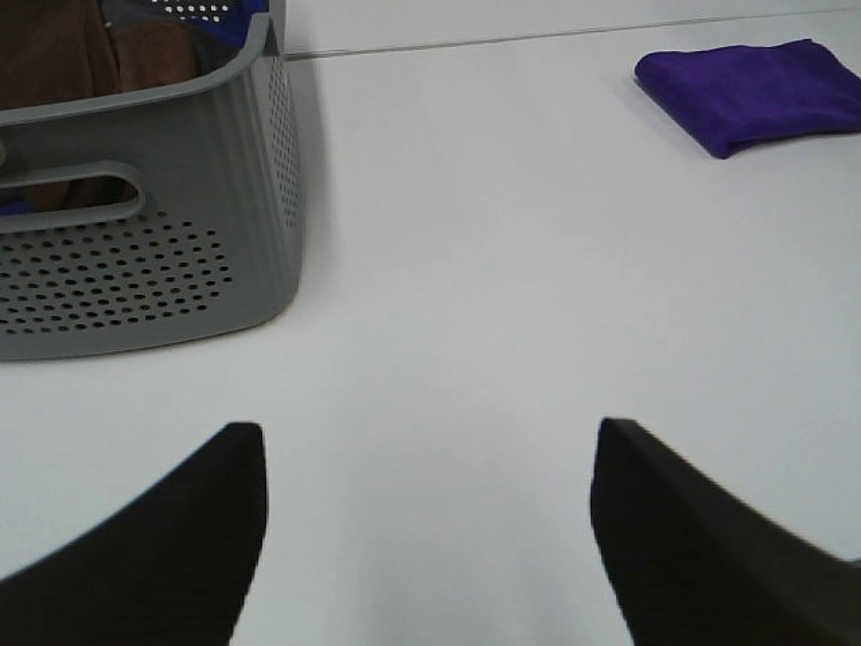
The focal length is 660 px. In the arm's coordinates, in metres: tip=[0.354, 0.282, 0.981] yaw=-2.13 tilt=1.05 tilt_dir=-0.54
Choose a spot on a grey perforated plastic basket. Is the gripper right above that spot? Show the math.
Grey perforated plastic basket: at (150, 257)
Going straight down, the gripper lands: below the image
Gap right in the image ≈ -0.159 m
Gap up in the image ≈ 0.207 m
Image right, in the arm's axes = (cos(yaw), sin(yaw)) = (cos(-2.13), sin(-2.13)) = (-0.531, -0.848)
Image up, in the arm's axes = (-sin(yaw), cos(yaw)) = (0.848, -0.531)
Move = gap right × image right + gap up × image up = -0.159 × (-0.531, -0.848) + 0.207 × (0.848, -0.531) = (0.260, 0.025) m
Goal = tip + move = (0.354, 0.282) + (0.260, 0.025) = (0.614, 0.307) m
Length of the move = √(0.260² + 0.025²) = 0.261 m
Lined up (within 0.02 m)? 0.261 ≥ 0.02, so no
